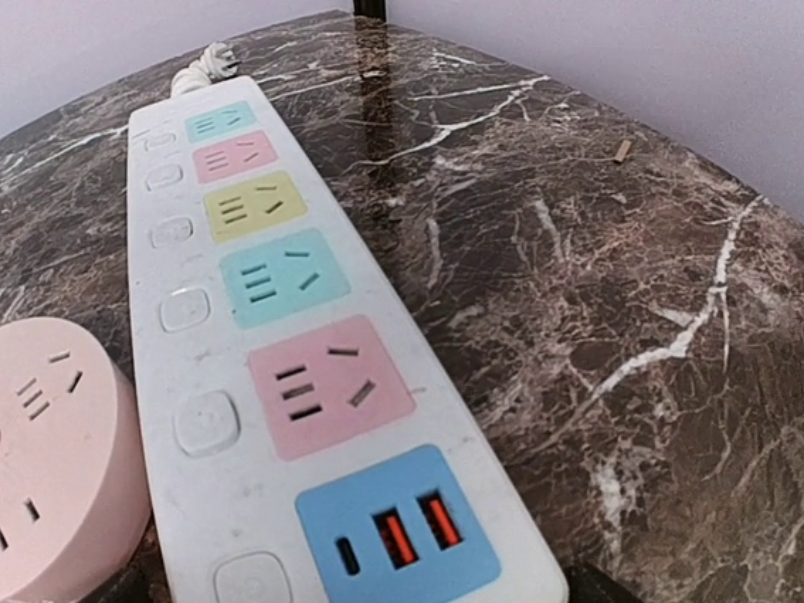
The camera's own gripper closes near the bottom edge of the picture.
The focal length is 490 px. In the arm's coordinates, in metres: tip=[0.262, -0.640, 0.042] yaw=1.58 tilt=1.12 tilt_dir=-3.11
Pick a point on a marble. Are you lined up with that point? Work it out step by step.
Marble: pixel (613, 311)
Where the gripper would land if it went straight down: (359, 600)
Error right in the image ≈ 0.095 m
Error up in the image ≈ 0.094 m
Image right, in the arm's axes = (cos(yaw), sin(yaw)) = (cos(1.58), sin(1.58)) = (-0.009, 1.000)
Image up, in the arm's axes = (-sin(yaw), cos(yaw)) = (-1.000, -0.009)
Move = error right × image right + error up × image up = 0.095 × (-0.009, 1.000) + 0.094 × (-1.000, -0.009) = (-0.095, 0.094) m
New position = tip + move = (0.262, -0.640) + (-0.095, 0.094) = (0.167, -0.546) m
Length of the move = √((-0.095)² + 0.094²) = 0.134 m
Lined up (within 0.02 m)? 0.134 ≥ 0.02, so no
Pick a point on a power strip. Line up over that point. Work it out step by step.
Power strip: pixel (349, 535)
Where the gripper would land if it went straight down: (359, 600)
Error right in the image ≈ -0.002 m
Error up in the image ≈ 0.012 m
Image right, in the arm's axes = (cos(yaw), sin(yaw)) = (cos(1.58), sin(1.58)) = (-0.009, 1.000)
Image up, in the arm's axes = (-sin(yaw), cos(yaw)) = (-1.000, -0.009)
Move = error right × image right + error up × image up = -0.002 × (-0.009, 1.000) + 0.012 × (-1.000, -0.009) = (-0.012, -0.002) m
New position = tip + move = (0.262, -0.640) + (-0.012, -0.002) = (0.250, -0.642) m
Length of the move = √((-0.012)² + (-0.002)²) = 0.012 m
Lined up before moving (within 0.02 m)? 0.012 < 0.02, so yes
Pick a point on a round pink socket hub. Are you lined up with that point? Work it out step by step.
Round pink socket hub: pixel (27, 493)
Where the gripper would land if it went straight down: (359, 600)
Error right in the image ≈ -0.087 m
Error up in the image ≈ 0.020 m
Image right, in the arm's axes = (cos(yaw), sin(yaw)) = (cos(1.58), sin(1.58)) = (-0.009, 1.000)
Image up, in the arm's axes = (-sin(yaw), cos(yaw)) = (-1.000, -0.009)
Move = error right × image right + error up × image up = -0.087 × (-0.009, 1.000) + 0.020 × (-1.000, -0.009) = (-0.019, -0.087) m
New position = tip + move = (0.262, -0.640) + (-0.019, -0.087) = (0.243, -0.727) m
Length of the move = √((-0.019)² + (-0.087)²) = 0.089 m
Lined up (within 0.02 m)? 0.089 ≥ 0.02, so no
